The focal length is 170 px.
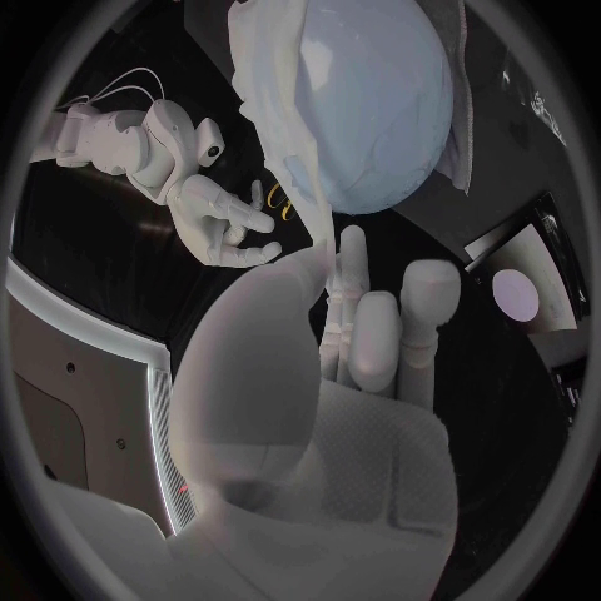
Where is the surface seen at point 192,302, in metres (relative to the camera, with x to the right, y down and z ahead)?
(-0.851, 0.001, 1.160)

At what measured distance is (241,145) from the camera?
86.4 cm

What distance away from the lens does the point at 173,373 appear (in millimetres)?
1205

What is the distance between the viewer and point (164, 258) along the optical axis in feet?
3.241

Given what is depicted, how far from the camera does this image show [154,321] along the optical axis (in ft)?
3.912

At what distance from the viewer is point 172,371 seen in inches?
48.64

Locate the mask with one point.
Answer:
[281,102]

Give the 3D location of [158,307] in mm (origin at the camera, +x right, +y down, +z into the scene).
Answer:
(-1230, 35, 1152)

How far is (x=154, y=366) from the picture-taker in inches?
44.64

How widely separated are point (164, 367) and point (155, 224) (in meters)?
1.010

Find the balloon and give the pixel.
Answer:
(376, 102)

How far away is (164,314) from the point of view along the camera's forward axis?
122.4 centimetres

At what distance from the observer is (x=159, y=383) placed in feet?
3.550
